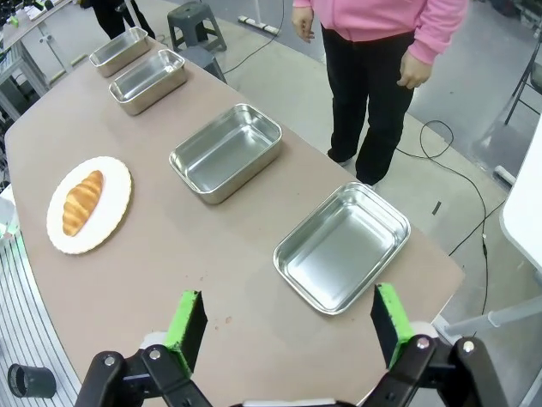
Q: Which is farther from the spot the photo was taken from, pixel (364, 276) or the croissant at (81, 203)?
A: the croissant at (81, 203)
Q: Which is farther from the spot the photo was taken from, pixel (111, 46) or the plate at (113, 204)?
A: pixel (111, 46)
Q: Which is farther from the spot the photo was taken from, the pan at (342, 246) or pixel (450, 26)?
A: pixel (450, 26)
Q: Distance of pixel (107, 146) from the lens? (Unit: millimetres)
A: around 639 mm
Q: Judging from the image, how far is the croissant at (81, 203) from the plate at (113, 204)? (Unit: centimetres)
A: around 6.6 cm
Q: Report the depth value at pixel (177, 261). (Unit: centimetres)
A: around 48.9 cm
